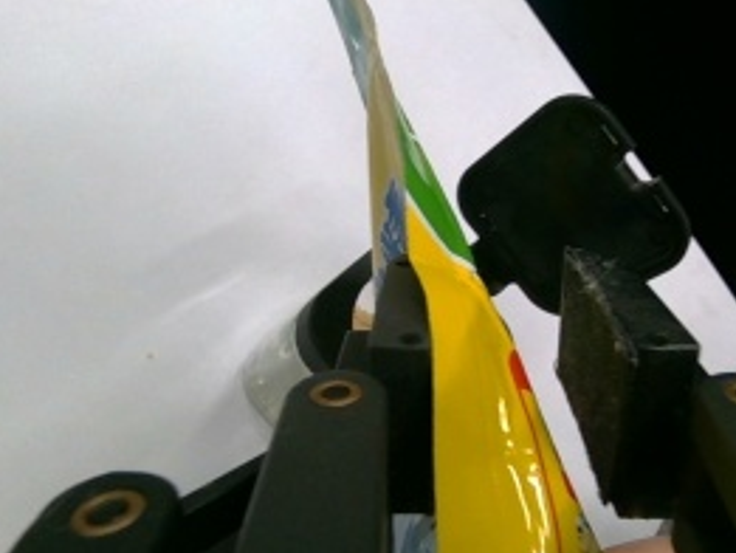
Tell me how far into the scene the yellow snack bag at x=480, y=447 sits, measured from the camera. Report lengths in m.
0.08 metres.
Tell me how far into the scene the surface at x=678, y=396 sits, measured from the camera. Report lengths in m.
0.07 metres.
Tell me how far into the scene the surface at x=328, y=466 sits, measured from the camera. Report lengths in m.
0.06 metres.
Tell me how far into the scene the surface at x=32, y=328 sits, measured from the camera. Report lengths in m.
0.25 metres.
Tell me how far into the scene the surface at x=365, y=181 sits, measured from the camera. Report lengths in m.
0.35 metres.
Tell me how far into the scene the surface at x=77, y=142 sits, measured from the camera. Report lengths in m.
0.28 metres.
